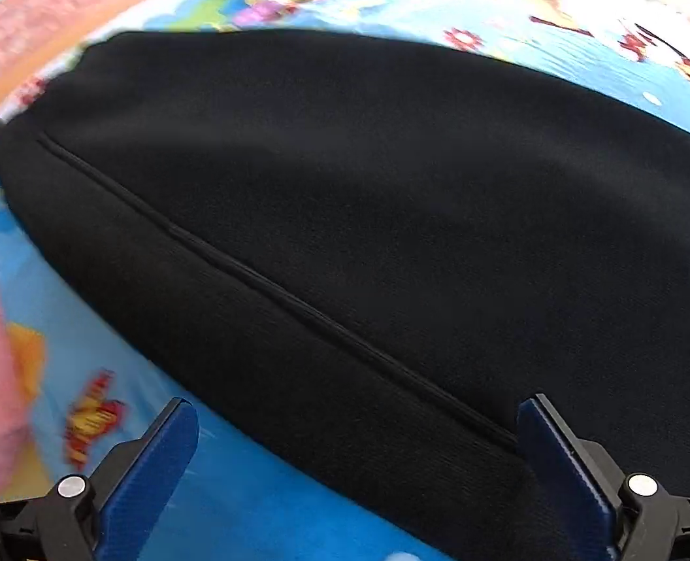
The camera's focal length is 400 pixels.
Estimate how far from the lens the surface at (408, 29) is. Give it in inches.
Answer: 10.4 in
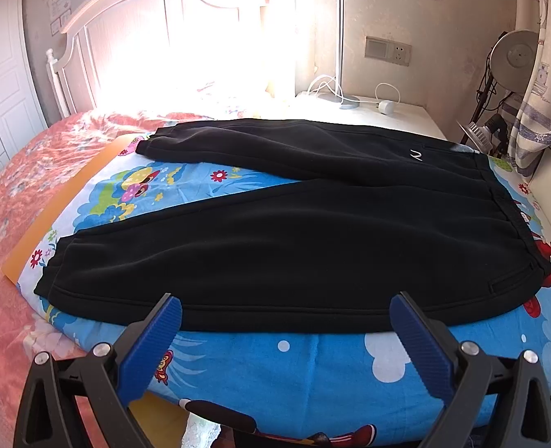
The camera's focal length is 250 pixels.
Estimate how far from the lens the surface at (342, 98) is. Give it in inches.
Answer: 30.2 in
